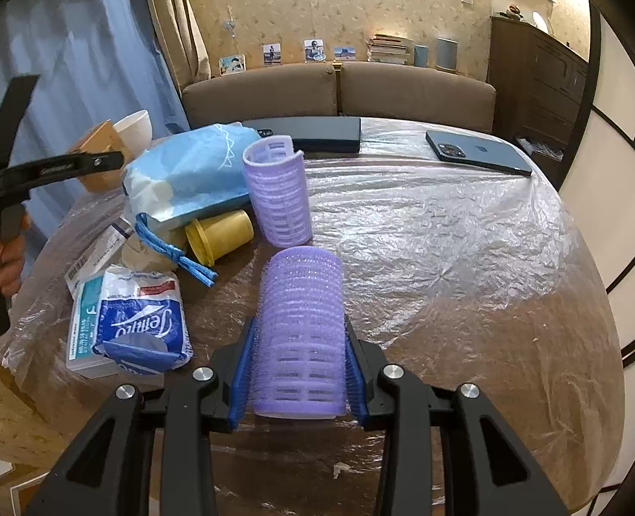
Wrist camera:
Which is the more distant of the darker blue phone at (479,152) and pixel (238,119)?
pixel (238,119)
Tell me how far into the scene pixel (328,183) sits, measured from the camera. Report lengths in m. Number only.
0.252
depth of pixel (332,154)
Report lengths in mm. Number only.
286
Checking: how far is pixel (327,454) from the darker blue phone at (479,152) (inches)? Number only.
14.3
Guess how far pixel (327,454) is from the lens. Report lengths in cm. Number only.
11.3
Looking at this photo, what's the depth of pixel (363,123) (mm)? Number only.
339
